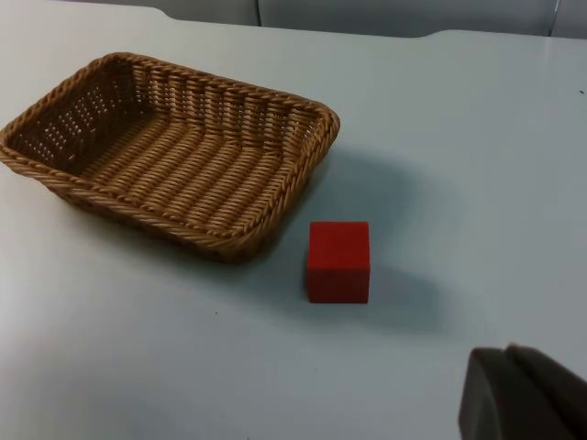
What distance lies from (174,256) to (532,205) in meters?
0.339

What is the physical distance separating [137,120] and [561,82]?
19.40 inches

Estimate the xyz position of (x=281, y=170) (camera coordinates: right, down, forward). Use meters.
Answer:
(-0.012, -0.069, 0.578)

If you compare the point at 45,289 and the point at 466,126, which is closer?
the point at 45,289

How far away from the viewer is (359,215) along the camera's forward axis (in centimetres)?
53.9

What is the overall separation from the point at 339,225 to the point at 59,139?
314 millimetres

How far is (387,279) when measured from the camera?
48.7 centimetres

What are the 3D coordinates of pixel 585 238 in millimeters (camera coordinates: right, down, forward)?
(260, 2, 502)

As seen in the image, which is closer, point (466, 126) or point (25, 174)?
point (25, 174)

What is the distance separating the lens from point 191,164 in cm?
59.1

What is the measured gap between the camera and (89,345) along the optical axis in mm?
465

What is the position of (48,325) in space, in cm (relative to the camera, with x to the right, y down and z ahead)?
(-20.8, 7.7, 48.1)

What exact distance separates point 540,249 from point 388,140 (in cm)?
19.7

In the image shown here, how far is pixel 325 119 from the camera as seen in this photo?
0.534 meters

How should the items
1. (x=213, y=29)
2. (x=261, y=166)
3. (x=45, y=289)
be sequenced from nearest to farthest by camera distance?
(x=45, y=289) < (x=261, y=166) < (x=213, y=29)

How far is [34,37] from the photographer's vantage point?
2.653 feet

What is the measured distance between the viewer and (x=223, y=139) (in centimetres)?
61.6

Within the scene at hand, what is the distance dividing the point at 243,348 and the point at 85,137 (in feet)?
1.016

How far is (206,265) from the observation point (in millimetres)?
511

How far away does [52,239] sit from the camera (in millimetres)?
546

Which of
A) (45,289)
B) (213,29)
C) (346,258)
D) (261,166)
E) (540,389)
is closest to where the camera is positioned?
(540,389)

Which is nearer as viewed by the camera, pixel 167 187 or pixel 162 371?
pixel 162 371

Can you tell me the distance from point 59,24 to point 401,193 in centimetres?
59.4
